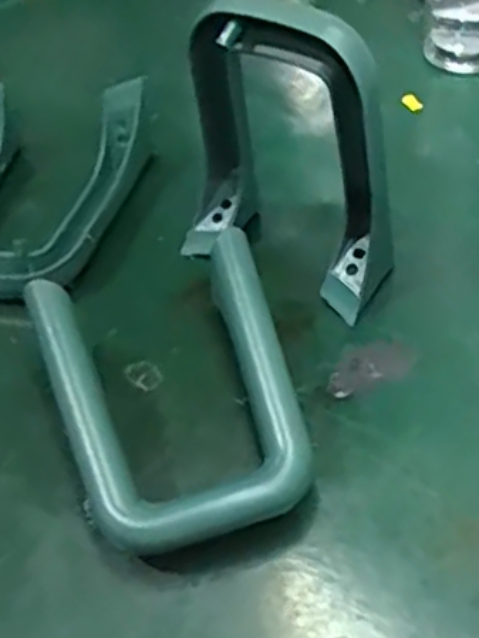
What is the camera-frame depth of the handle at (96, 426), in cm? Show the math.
Edges: (51, 281), (135, 554)
Real size across the line of sight ≈ 14.5 cm
Size in the image = sqrt((135 - 51)^2 + (554 - 281)^2) = 286 px
Focal length ≈ 830 px
Depth = focal length * real size / size in the image = 830 * 14.5 / 286 = 42.1 cm
